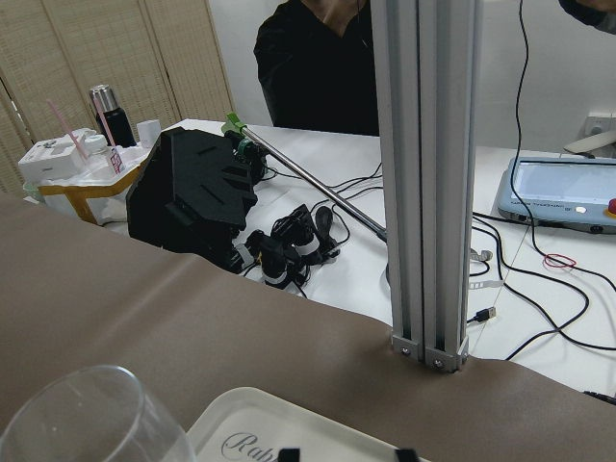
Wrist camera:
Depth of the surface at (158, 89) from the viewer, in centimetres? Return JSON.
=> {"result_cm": 212.0}
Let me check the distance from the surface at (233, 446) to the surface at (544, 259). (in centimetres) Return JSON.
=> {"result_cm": 54.4}
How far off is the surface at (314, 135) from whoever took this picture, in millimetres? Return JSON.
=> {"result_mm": 1274}
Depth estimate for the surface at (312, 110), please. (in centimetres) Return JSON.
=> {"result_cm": 135.3}
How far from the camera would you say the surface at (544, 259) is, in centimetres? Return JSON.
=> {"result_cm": 68.9}
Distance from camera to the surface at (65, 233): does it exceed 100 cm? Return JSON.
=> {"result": false}
